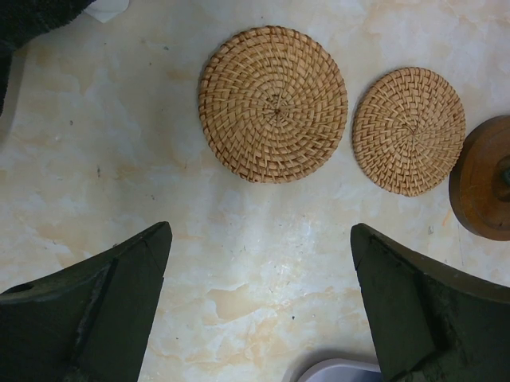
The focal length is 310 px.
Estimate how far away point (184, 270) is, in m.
0.23
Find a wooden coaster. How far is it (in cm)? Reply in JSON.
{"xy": [479, 178], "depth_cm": 25.6}
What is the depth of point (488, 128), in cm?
25.2
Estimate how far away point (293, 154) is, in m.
0.22
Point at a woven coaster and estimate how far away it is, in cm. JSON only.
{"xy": [273, 95], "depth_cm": 21.5}
